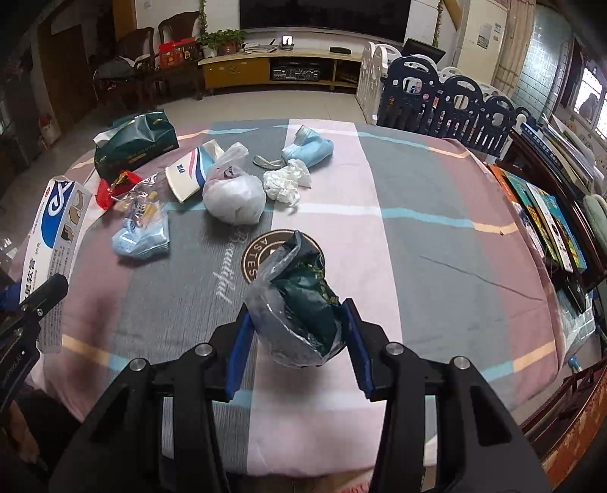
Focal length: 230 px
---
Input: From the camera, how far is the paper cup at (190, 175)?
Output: It's about 10.6 inches away.
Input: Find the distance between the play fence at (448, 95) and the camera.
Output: 40.5 inches.
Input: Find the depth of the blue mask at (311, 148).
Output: The blue mask at (311, 148) sits about 11.9 inches away.
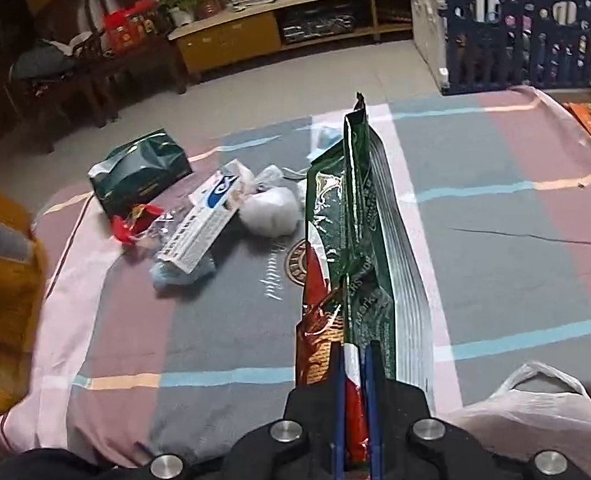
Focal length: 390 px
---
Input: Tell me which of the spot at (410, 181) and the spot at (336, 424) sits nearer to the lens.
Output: The closer one is the spot at (336, 424).
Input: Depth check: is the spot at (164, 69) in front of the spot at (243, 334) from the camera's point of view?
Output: nope
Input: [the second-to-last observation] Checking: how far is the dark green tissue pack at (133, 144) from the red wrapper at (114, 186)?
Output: About 3.5 inches.
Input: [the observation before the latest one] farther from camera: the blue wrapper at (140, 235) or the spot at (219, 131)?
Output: The spot at (219, 131), I'd say.
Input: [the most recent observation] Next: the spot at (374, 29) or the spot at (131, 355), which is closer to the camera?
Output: The spot at (131, 355).
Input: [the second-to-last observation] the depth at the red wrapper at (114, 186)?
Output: Maybe 10.0 inches.
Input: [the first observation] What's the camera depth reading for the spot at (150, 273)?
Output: The camera is 8.5 inches from the spot at (150, 273).
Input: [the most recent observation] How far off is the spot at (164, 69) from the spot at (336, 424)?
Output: About 121.1 inches, straight-line.
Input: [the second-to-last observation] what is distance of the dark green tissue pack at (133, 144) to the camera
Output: The depth is 11.3 inches.
